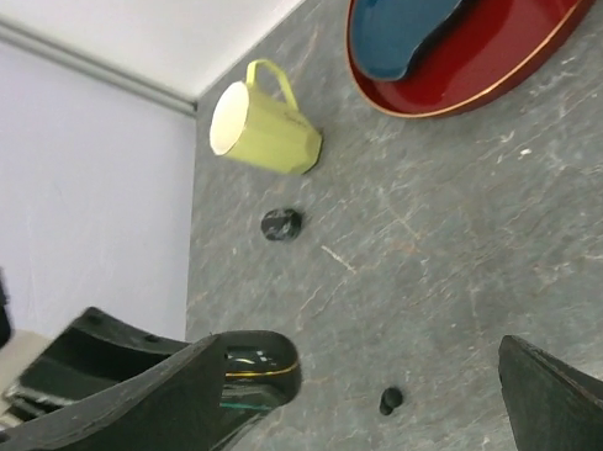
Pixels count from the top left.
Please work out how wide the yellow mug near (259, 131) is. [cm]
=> Roughly 10.9 cm.
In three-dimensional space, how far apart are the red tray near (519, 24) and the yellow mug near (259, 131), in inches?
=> Roughly 10.8 in.
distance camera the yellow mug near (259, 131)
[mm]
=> Roughly 514 mm.
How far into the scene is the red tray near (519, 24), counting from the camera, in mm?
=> Roughly 407 mm.
